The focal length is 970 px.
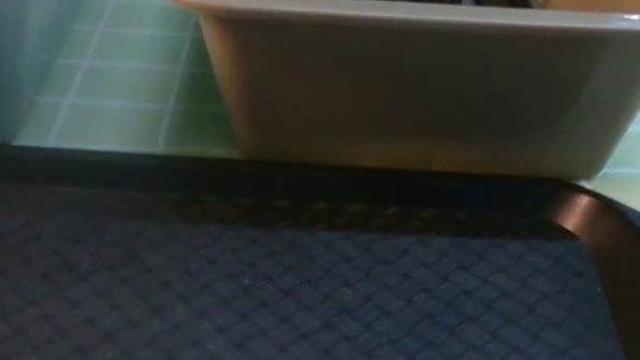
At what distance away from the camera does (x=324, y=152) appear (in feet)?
1.38

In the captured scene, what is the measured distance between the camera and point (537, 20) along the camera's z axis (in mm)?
349

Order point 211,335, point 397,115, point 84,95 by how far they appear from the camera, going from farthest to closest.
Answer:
1. point 84,95
2. point 397,115
3. point 211,335

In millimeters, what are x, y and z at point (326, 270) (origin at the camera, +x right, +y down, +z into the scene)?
(3, 35, 373)

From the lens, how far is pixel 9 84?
41.4 centimetres

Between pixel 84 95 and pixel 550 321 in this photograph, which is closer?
pixel 550 321

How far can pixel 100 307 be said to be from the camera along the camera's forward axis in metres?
0.35

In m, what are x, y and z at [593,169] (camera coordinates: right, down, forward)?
(0.121, -0.005, 0.425)

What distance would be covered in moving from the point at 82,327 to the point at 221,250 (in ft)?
0.20

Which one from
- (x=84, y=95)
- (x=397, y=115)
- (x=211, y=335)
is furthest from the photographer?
(x=84, y=95)

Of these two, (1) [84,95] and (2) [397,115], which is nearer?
(2) [397,115]

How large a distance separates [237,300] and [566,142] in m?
0.16

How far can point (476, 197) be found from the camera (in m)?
0.41

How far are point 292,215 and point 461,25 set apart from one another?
106mm

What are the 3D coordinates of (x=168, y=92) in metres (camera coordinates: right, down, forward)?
(-0.075, -0.043, 0.486)

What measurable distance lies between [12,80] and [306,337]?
0.565 ft

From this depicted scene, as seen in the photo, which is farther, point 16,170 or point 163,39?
point 163,39

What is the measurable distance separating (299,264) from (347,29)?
9.1 cm

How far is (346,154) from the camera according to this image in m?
0.42

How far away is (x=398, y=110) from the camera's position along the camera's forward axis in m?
0.40

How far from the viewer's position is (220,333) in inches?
13.51

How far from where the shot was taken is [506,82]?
14.99 inches

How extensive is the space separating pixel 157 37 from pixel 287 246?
201mm
